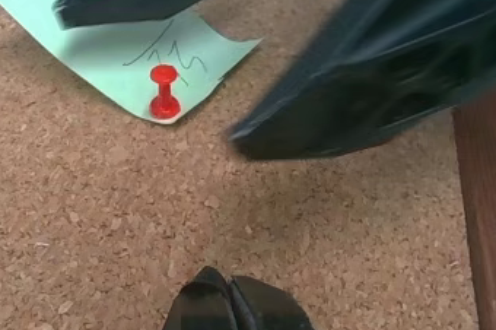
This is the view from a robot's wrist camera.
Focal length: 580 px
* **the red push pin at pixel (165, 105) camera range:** 6 in
